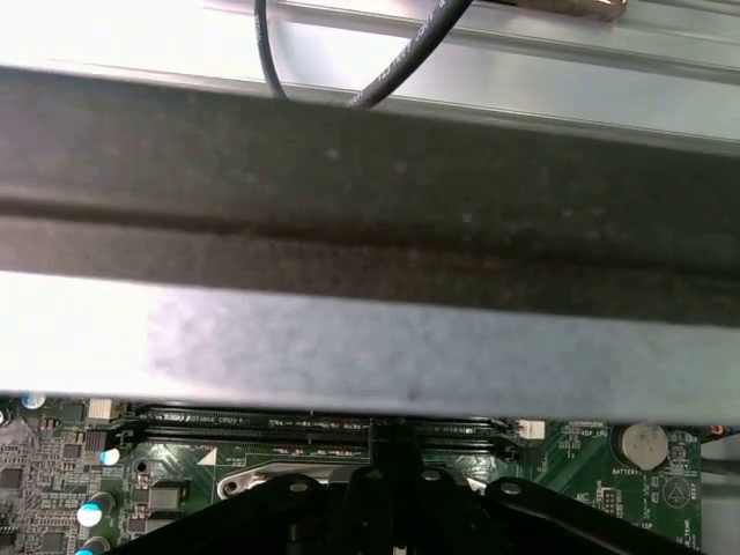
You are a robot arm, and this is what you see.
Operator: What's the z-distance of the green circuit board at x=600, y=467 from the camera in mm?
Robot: 187 millimetres
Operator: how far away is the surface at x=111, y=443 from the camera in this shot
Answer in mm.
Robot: 152 millimetres
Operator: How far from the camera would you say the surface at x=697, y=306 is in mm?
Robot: 31 millimetres
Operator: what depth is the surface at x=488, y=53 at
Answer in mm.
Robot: 226 millimetres
